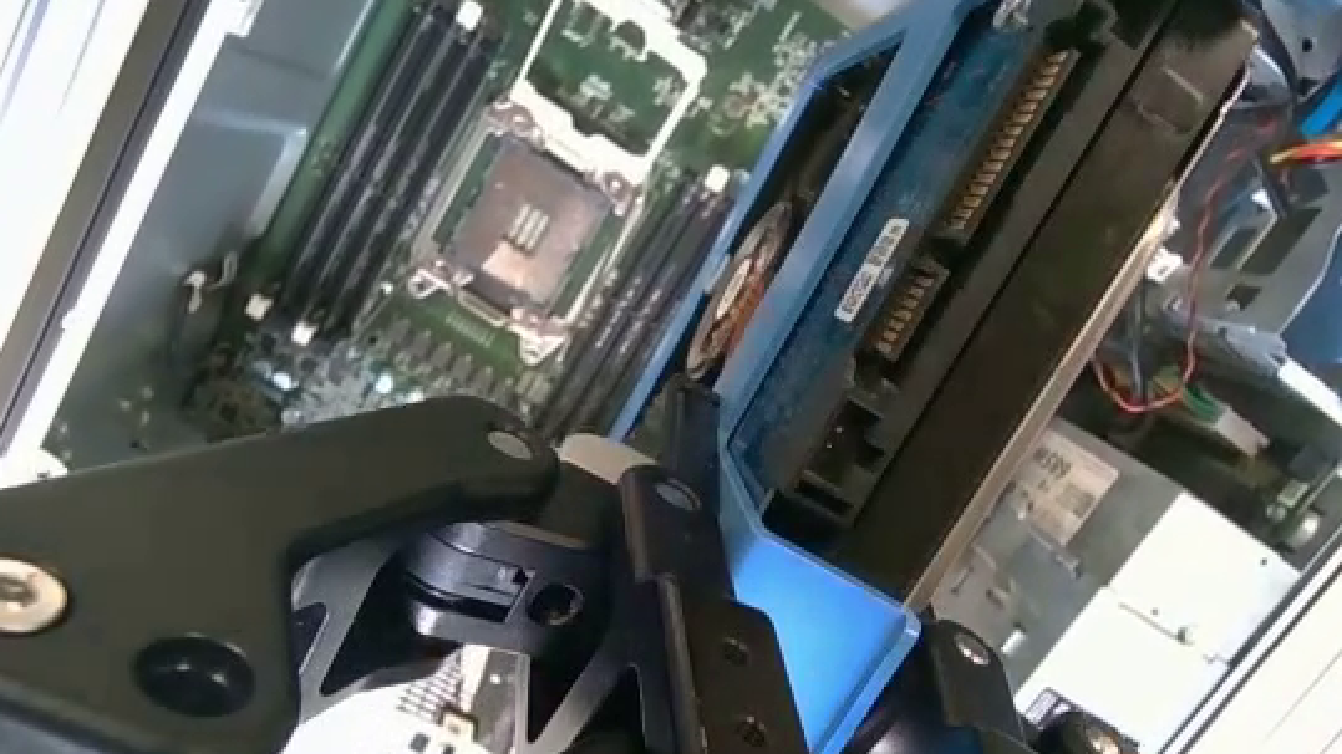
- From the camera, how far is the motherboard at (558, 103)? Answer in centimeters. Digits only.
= 42.9
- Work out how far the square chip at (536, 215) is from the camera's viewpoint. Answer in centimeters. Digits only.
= 44.1
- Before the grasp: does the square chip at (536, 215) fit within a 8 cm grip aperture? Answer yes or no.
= Yes
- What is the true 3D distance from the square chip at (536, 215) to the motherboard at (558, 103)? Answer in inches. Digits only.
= 1.9
